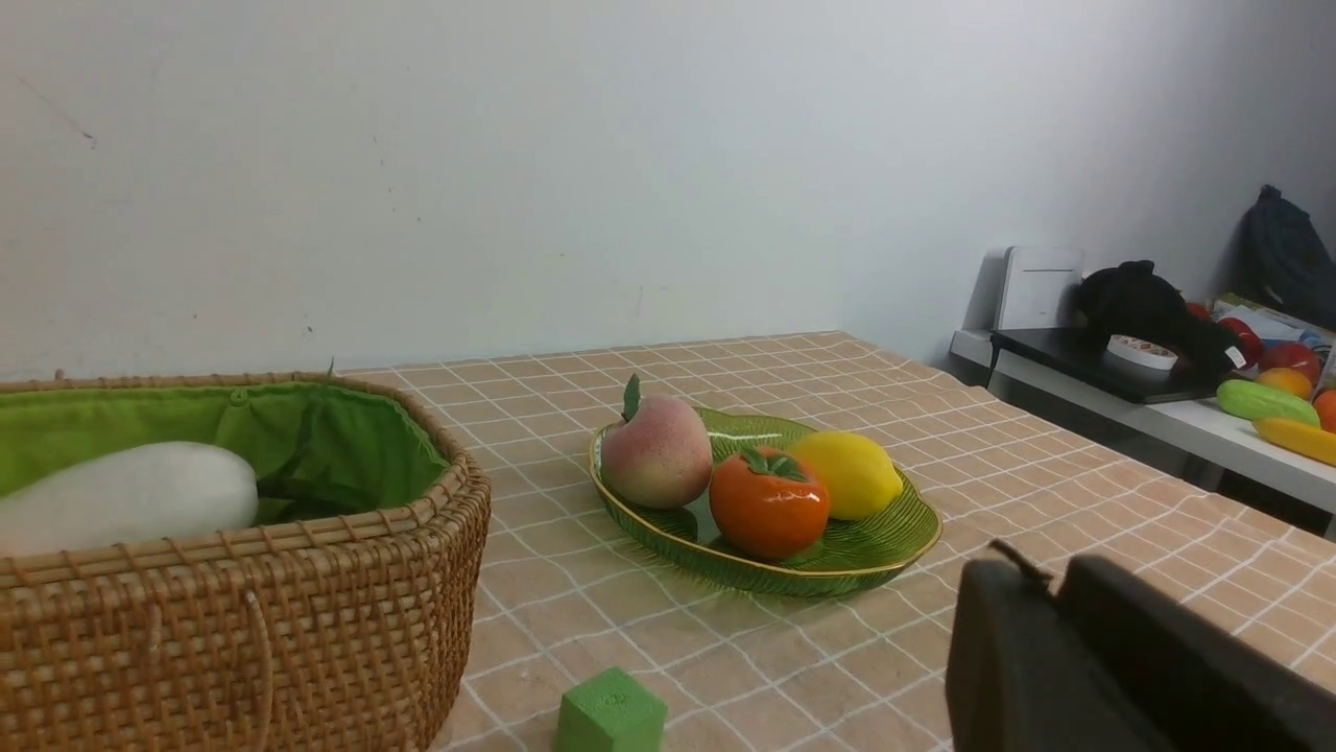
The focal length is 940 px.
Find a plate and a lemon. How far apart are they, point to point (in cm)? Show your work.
Plate: at (864, 549), depth: about 64.7 cm
Lemon: at (847, 457), depth: about 67.9 cm
Difference in the image plane: about 6.1 cm
Depth difference = 67.9 - 64.7 = 3.2 cm
Distance = sqrt(difference in the image plane^2 + depth difference^2) = sqrt(6.1^2 + 3.2^2) = 6.9 cm
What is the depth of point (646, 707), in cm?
42.8
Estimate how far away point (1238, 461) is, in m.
1.073
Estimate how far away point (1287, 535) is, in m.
0.850
